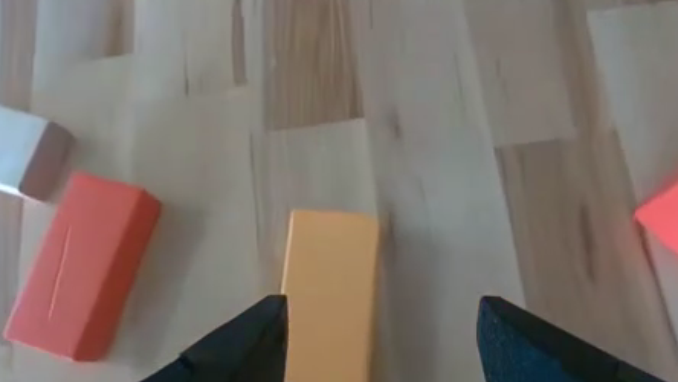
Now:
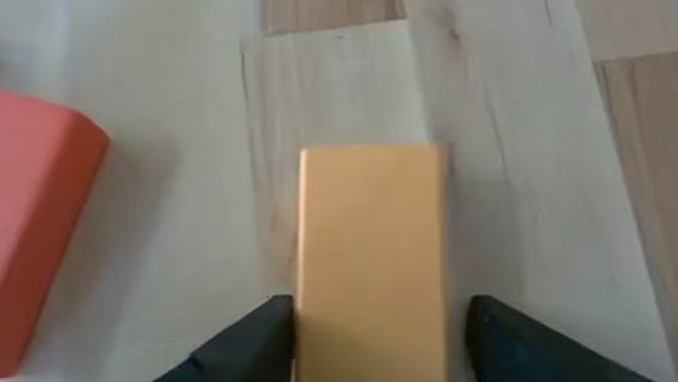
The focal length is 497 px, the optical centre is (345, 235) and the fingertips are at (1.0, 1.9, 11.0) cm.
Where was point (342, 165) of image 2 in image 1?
[312, 228]
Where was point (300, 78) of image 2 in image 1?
[290, 161]
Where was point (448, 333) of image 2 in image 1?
[375, 339]
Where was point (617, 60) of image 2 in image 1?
[511, 146]
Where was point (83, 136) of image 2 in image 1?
[146, 207]
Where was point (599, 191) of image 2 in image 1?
[493, 241]
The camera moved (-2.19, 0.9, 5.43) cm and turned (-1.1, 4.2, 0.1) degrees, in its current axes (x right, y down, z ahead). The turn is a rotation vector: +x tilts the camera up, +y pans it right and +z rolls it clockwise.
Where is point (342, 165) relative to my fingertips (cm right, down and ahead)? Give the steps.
Match in image 1: (312, 228)
Lens distortion: small
Corrected for the turn = (312, 228) rotated by (1.1, -4.2, -0.1) degrees = (275, 218)
Parallax in x = 275 − 342 = -67 px
Pixels from centre = 275 − 345 = -70 px
Depth = (focal length × move right − pixels from centre × move ahead) / parallax = (497 × (-2.19) − (-70) × 5.43) / (-67) = (-1088.43 − (-380.1)) / (-67) = -708.33 / (-67) = 10.6 cm
Right of the camera = (x − centre x) × depth / focal length = (342 − 345) × 10.6 / 497 = -0.1 cm
Down from the camera = (y − centre y) × depth / focal length = (165 − 235) × 10.6 / 497 = -1.5 cm
From the fingertips = (right, down, depth) − fingertips = (-0.1, -1.5, 10.6) − (1.0, 1.9, 11.0) = (-1.1, -3.4, -0.4) cm
Would the fingertips close on that exact spot? no
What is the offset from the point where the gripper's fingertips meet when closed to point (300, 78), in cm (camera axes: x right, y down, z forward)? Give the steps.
Match in image 1: (290, 161)
Lens distortion: small
Corrected for the turn = (290, 161) rotated by (1.1, -4.2, -0.1) degrees = (252, 150)
Parallax in y = 150 − 78 = 72 px
Pixels from centre = 150 − 235 = -85 px
Depth = (focal length × move down − pixels from centre × move ahead) / parallax = (497 × 0.9 − (-85) × 5.43) / 72 = (447.3 − (-461.55)) / 72 = 908.85 / 72 = 12.6 cm
Right of the camera = (x − centre x) × depth / focal length = (300 − 345) × 12.6 / 497 = -1.1 cm
Down from the camera = (y − centre y) × depth / focal length = (78 − 235) × 12.6 / 497 = -4.0 cm
From the fingertips = (right, down, depth) − fingertips = (-1.1, -4.0, 12.6) − (1.0, 1.9, 11.0) = (-2.1, -5.9, 1.6) cm
Would the fingertips close on that exact spot? no
